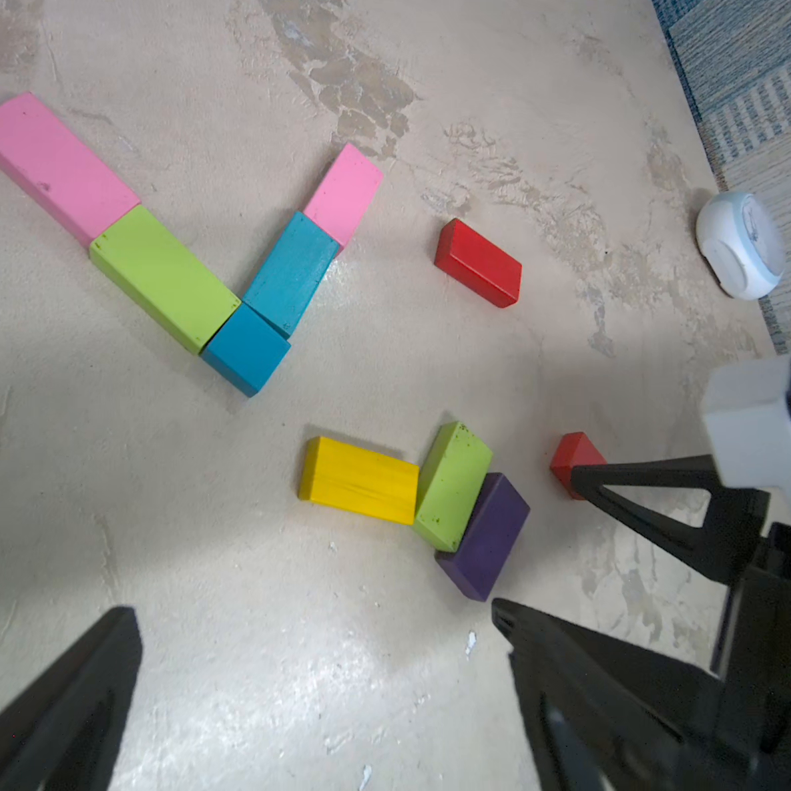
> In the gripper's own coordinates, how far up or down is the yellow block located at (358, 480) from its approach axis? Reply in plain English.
For the arm to point straight at the yellow block located at (358, 480), its up/down shift in the tool frame is 5.1 cm down.
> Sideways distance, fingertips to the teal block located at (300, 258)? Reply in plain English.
Probably 1.6 cm left.
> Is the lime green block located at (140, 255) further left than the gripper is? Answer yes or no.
yes
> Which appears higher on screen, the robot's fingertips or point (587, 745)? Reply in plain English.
The robot's fingertips are higher in the camera image.
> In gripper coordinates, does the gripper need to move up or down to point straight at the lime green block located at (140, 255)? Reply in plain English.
Go up.
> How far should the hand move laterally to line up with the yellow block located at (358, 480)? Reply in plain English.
Around 1.3 cm right.
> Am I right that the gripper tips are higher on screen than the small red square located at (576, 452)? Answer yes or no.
No.
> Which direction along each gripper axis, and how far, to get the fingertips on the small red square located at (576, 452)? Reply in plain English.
It's 16.0 cm right, 8.4 cm down and 17.7 cm forward.
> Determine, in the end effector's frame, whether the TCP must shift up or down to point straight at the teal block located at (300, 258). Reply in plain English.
In the gripper's own frame, the vertical direction toward the teal block located at (300, 258) is up.
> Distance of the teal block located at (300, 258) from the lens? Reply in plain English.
It's roughly 23.0 cm from the lens.
